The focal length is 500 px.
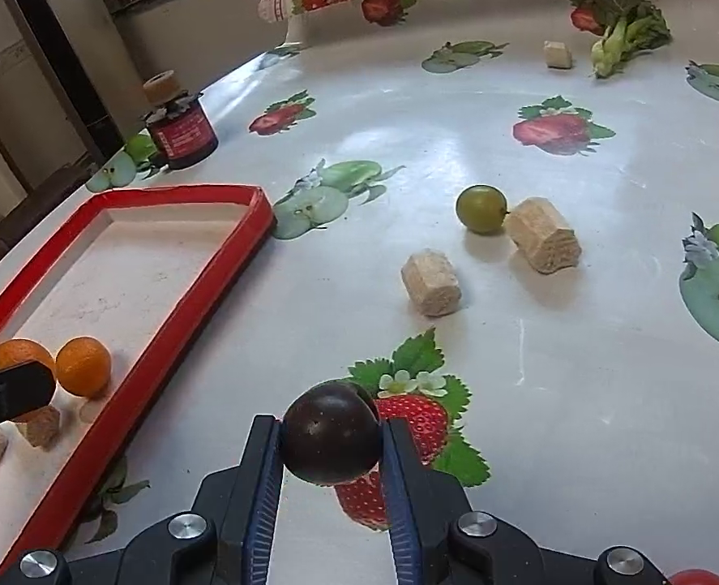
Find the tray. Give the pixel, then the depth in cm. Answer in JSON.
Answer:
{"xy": [185, 304], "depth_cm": 25.2}

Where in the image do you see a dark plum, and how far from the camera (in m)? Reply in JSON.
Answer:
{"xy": [332, 432], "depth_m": 0.110}

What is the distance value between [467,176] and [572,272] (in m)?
0.108

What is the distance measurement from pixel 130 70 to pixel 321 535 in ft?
6.910

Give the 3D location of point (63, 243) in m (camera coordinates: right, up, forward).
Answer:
(-0.253, 0.043, 0.374)

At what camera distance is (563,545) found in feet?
0.485

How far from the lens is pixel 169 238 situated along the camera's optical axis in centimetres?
35.5

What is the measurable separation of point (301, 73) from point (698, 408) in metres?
0.531

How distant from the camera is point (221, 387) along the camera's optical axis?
0.792 ft

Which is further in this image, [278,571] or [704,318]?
[704,318]

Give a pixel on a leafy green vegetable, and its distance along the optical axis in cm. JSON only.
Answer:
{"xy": [626, 24], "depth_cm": 38.3}

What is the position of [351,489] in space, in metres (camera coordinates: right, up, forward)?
(-0.002, -0.077, 0.186)

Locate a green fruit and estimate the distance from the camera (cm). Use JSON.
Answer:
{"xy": [482, 208], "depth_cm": 25.4}

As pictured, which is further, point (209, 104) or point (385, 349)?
point (209, 104)

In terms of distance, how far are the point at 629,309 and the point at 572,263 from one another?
0.127 feet

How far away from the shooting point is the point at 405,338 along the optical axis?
9.16 inches

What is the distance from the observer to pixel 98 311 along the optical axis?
31.5 centimetres

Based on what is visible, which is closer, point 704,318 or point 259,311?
point 704,318

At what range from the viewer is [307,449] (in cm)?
11.1

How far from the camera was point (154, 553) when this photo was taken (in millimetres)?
68

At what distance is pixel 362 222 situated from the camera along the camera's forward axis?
0.997ft
